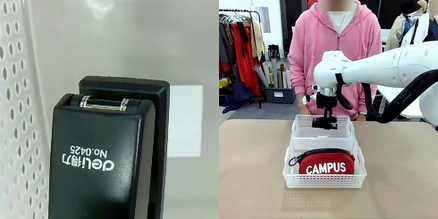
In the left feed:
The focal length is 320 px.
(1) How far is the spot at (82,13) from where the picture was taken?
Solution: 7.6 inches
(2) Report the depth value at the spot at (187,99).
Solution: 8.0 inches
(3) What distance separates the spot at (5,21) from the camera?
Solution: 6.9 inches
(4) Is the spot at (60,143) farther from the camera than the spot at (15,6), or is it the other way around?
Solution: The spot at (15,6)
